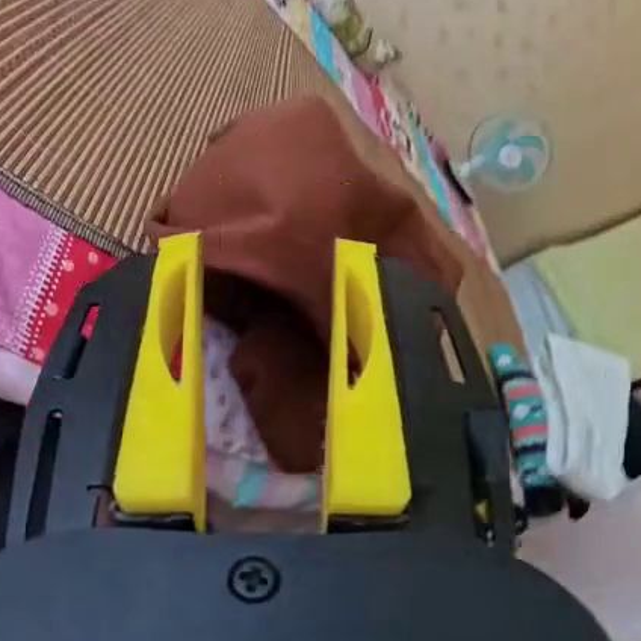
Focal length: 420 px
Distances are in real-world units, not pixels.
How far is the point at x=242, y=23 from the point at x=582, y=73? 2200 millimeters
How far is the point at x=573, y=386 from the point at x=170, y=177? 1234 millimeters
How far is the point at x=144, y=85 from the point at x=610, y=337? 3045 millimeters
What is the distance between the camera and the point at x=573, y=386? 1162 millimeters
the depth at the point at x=170, y=177? 412 millimeters
